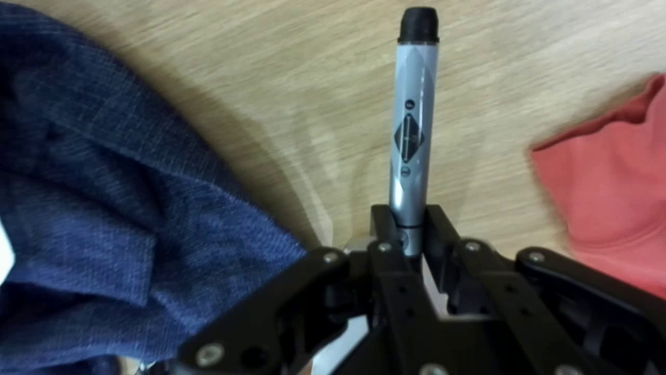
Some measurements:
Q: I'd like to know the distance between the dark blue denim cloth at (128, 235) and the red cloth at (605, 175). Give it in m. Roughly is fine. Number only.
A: 0.31
